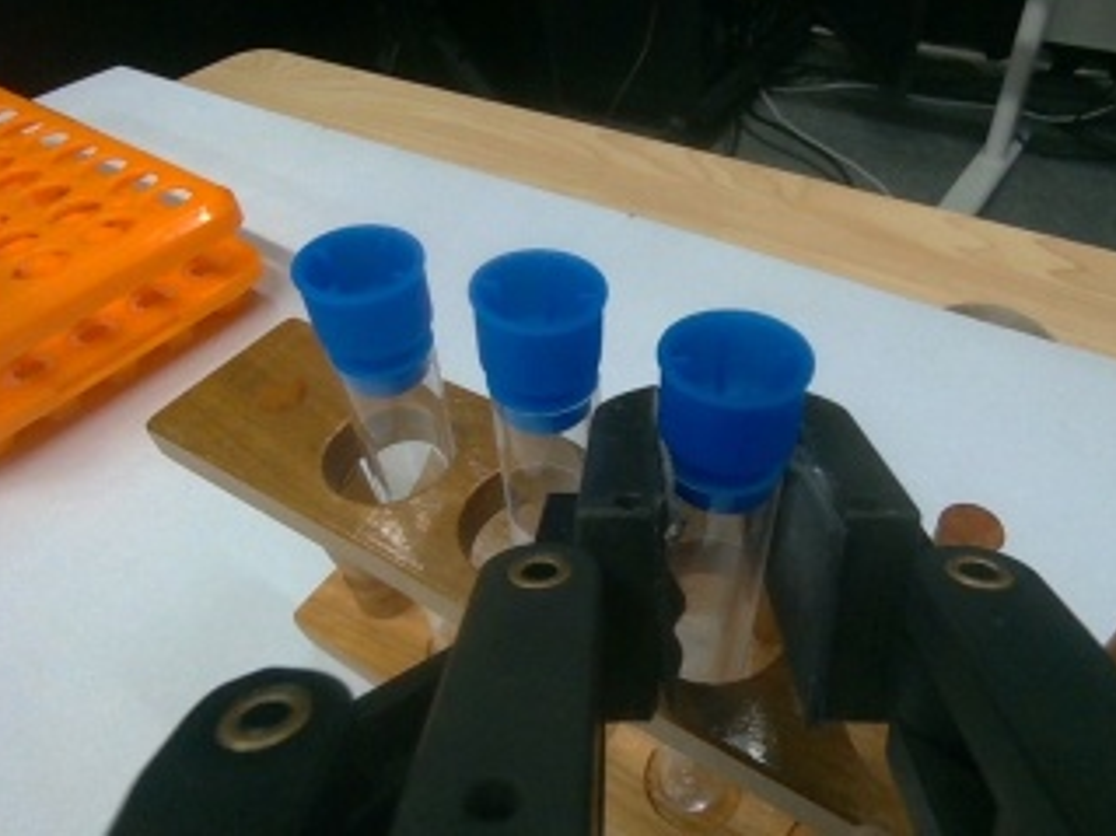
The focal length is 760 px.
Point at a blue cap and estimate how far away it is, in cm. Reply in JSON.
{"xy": [540, 292], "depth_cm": 8.0}
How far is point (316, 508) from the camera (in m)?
0.119
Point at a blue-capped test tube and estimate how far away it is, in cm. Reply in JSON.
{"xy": [358, 278], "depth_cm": 9.5}
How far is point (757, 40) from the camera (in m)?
1.732
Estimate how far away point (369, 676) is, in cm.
18.1
